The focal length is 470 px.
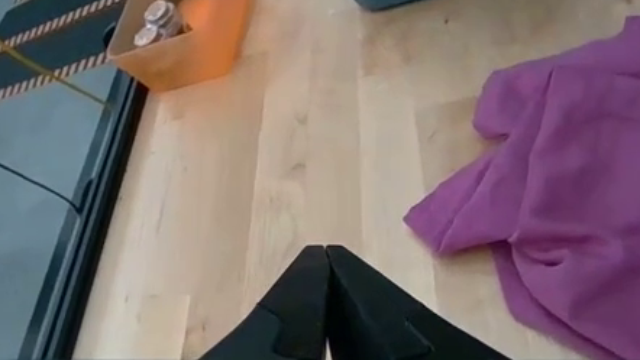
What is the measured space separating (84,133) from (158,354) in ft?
6.555

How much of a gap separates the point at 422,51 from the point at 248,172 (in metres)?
0.185

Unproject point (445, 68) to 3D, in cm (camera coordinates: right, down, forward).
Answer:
(10.2, -9.2, 39.9)

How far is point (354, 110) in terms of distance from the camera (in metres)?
0.410

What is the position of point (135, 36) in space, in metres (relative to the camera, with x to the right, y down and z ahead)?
(-0.211, -0.164, 0.523)

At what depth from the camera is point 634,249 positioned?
251mm

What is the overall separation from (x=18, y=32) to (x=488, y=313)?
11.810ft

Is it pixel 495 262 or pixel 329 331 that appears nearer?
pixel 329 331

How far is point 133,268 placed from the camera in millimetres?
403

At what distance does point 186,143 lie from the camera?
1.532ft

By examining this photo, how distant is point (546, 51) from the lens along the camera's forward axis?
0.371 meters

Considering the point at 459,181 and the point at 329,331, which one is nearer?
the point at 329,331

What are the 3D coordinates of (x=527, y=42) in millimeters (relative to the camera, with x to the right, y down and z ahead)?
(161, -107, 381)

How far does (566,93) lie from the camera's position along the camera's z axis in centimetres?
30.5

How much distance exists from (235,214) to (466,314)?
0.200 metres

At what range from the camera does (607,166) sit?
0.286 m

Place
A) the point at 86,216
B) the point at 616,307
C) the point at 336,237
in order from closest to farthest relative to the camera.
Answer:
the point at 616,307, the point at 336,237, the point at 86,216

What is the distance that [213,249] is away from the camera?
384mm

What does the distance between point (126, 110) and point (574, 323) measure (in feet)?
1.499

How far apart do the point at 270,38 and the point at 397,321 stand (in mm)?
478

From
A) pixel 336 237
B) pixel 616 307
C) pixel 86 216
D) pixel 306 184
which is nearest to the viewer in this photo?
pixel 616 307

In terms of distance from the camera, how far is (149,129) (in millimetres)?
501
